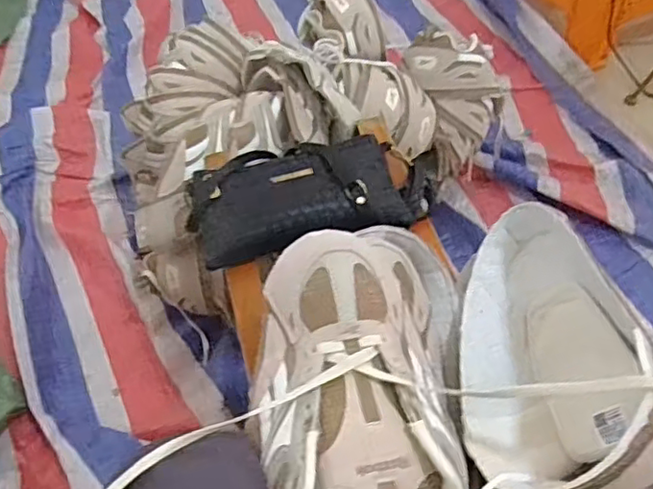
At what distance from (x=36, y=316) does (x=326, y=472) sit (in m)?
0.717

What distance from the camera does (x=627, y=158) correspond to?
1.107 metres

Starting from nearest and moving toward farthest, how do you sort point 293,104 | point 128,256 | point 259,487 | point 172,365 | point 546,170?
point 259,487
point 293,104
point 172,365
point 128,256
point 546,170

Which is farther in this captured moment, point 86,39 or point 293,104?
point 86,39

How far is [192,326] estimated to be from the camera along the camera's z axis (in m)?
0.923

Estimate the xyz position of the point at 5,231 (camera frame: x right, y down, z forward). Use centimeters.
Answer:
(-54.9, -2.3, 105.2)

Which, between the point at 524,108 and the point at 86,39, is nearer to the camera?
the point at 524,108

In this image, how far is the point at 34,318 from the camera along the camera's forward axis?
0.941 metres

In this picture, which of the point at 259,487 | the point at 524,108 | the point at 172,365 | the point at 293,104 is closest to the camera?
the point at 259,487

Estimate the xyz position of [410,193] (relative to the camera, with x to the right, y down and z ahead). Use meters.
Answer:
(0.089, -0.054, 0.658)

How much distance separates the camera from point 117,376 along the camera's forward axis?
2.965ft

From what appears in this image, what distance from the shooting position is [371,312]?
44.3cm

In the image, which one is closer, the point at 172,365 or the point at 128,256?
the point at 172,365

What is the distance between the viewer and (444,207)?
1075mm

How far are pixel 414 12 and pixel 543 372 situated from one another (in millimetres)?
1118

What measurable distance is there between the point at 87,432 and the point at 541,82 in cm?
102.7

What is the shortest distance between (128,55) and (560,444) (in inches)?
47.29

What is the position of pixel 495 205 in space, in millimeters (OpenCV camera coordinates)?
(292, -68, 1075)

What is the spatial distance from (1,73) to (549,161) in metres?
1.151

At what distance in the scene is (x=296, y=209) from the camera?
614 millimetres

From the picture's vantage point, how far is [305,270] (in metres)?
0.449

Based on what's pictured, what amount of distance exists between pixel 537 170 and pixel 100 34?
3.308 feet

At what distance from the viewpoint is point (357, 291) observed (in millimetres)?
444
